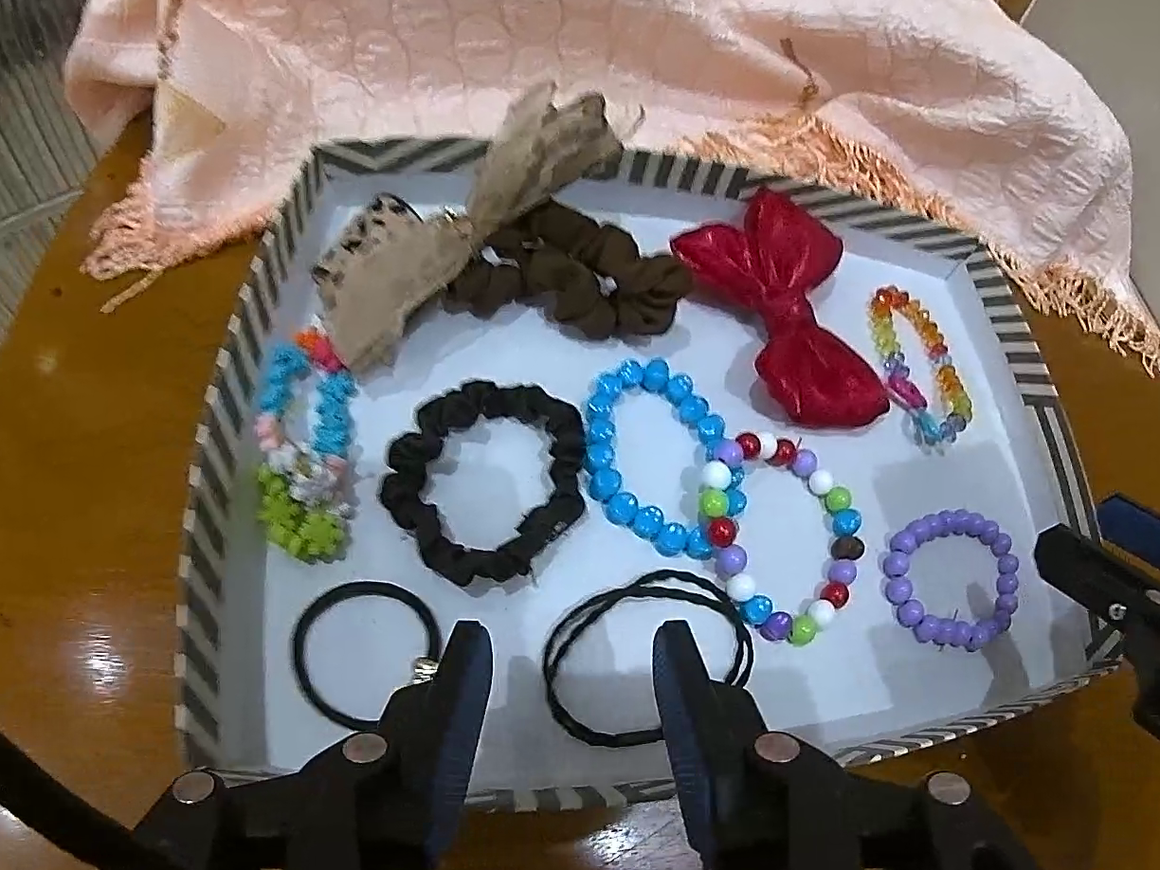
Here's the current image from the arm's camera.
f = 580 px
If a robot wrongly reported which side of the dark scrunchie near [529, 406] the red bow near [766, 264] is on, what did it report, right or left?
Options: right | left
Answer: left
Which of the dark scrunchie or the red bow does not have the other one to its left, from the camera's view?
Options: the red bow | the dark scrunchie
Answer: the dark scrunchie
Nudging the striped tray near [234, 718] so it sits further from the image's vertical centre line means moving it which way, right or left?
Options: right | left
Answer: left
